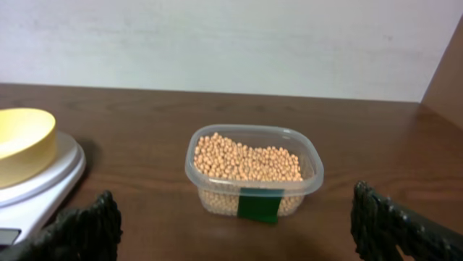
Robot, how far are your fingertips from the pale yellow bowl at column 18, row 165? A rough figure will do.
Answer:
around 28 cm
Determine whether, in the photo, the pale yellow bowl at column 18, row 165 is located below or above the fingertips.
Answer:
above
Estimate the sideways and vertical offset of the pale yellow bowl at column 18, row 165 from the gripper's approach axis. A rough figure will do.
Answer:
left 23 cm, then down 7 cm
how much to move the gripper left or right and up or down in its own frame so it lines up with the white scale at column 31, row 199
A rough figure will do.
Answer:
left 23 cm, then down 11 cm
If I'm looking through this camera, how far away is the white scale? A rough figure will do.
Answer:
around 27 cm
